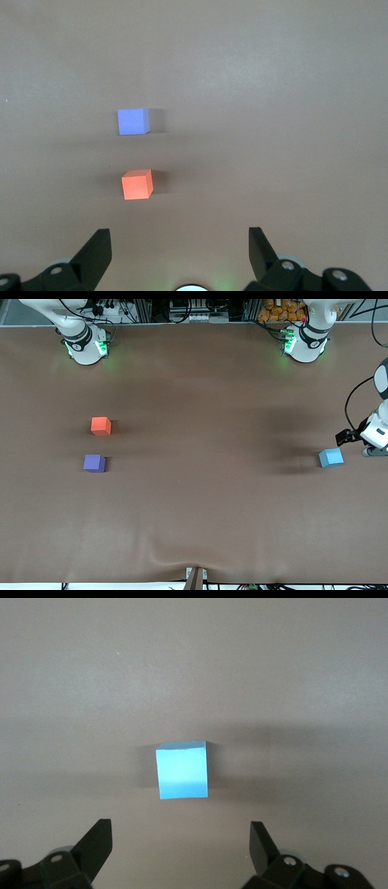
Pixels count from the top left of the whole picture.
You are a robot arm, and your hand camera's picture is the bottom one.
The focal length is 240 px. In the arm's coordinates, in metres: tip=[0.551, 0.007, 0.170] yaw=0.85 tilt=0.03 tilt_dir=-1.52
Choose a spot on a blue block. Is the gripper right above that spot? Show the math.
Blue block: at (182, 770)
Spot straight below the gripper: (189, 788)
Gap right in the picture ≈ -0.009 m
Gap up in the picture ≈ 0.022 m
Picture right, in the arm's axes = (cos(yaw), sin(yaw)) = (cos(0.85), sin(0.85)) = (0.660, 0.751)
Picture up, in the arm's axes = (-sin(yaw), cos(yaw)) = (-0.751, 0.660)
Move = gap right × picture right + gap up × picture up = -0.009 × (0.660, 0.751) + 0.022 × (-0.751, 0.660) = (-0.022, 0.008) m
Goal = tip + move = (0.551, 0.007) + (-0.022, 0.008) = (0.529, 0.015) m
Distance to move = √((-0.022)² + 0.008²) = 0.023 m
Lined up (within 0.02 m)? 0.023 ≥ 0.02, so no
